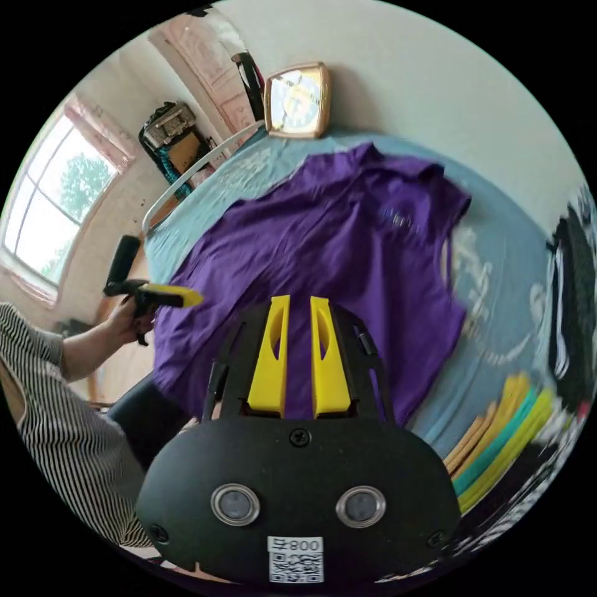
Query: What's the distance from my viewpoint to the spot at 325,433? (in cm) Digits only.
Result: 4.5
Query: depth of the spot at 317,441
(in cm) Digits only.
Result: 4.3
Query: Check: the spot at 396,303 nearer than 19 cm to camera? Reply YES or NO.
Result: NO.
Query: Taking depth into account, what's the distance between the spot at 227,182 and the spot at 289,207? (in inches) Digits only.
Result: 18.8
